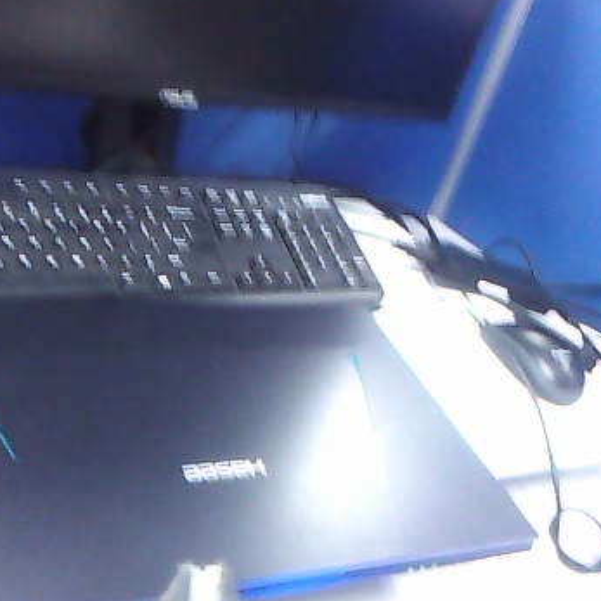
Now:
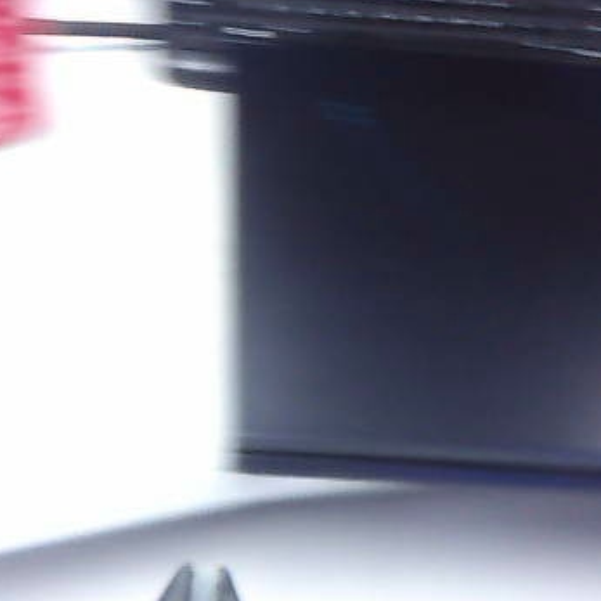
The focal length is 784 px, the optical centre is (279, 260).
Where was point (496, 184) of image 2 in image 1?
[53, 420]
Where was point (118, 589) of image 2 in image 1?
out of view
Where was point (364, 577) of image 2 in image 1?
out of view
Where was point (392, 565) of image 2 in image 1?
out of view
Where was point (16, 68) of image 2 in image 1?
out of view
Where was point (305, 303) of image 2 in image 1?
out of view
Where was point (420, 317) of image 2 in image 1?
out of view
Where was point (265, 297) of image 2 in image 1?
out of view
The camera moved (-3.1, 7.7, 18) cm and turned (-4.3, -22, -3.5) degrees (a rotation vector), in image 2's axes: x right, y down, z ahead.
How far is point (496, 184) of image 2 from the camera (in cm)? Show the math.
In image 1: (53, 420)
Lens distortion: small
Corrected for the turn = (53, 420) rotated by (4.3, 22, 3.5) degrees = (354, 350)
Disparity in y = 350 - 184 = 166 px
Pixels from centre = 350 - 260 = 90 px
Depth = (focal length × move down - pixels from centre × move ahead) / disparity = (784 × 7.7 - 90 × 18) / 166 = (6036.8 - 1620) / 166 = 4416.8 / 166 = 26.6 cm
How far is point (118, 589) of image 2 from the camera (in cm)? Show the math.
In image 1: out of view, so can't triangulate
Depth ≈ 21.8 cm
